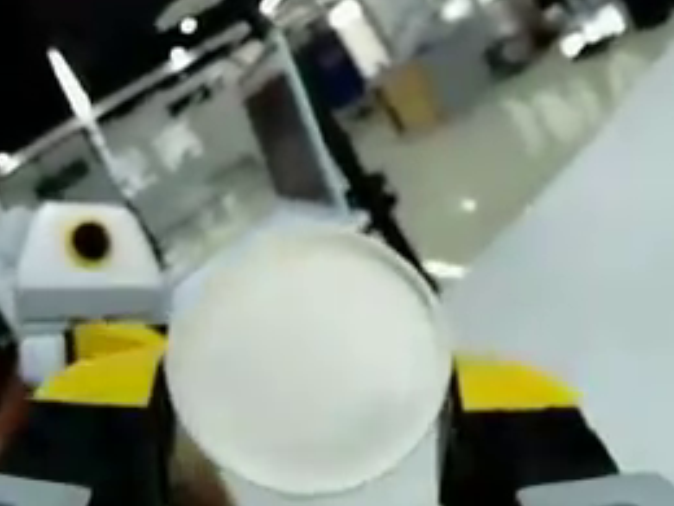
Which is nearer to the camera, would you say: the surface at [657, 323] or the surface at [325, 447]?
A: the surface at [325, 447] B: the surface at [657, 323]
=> A
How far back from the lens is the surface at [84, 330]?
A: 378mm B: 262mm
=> B
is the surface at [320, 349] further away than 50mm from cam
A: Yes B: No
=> A
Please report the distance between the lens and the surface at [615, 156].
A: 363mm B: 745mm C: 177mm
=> B
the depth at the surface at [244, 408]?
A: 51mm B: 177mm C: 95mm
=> C
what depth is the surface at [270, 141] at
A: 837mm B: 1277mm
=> A
